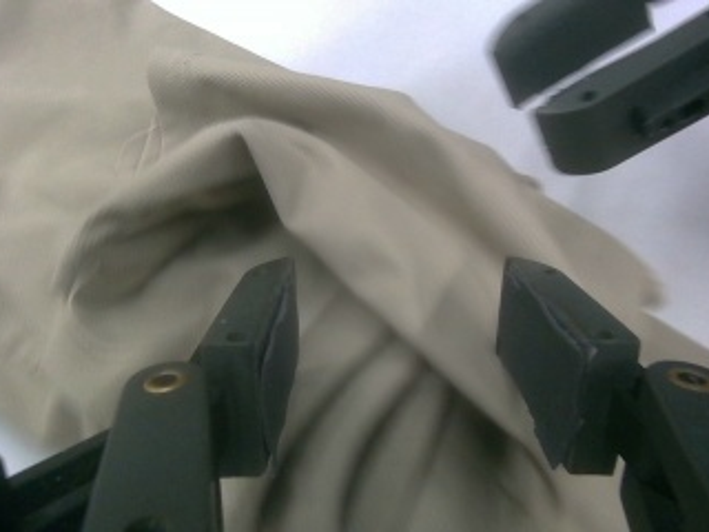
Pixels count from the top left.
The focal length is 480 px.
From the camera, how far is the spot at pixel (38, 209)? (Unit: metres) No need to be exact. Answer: I'd estimate 0.15 m.
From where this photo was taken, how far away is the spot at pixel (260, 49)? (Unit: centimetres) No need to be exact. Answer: I'd say 23 cm.
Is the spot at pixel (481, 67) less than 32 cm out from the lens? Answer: Yes.
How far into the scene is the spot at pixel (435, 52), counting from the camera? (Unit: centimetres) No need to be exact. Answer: Looks like 24 cm.
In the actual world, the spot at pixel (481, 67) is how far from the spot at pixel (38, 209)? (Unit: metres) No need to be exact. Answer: They're about 0.20 m apart.
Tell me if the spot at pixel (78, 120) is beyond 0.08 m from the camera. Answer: Yes.
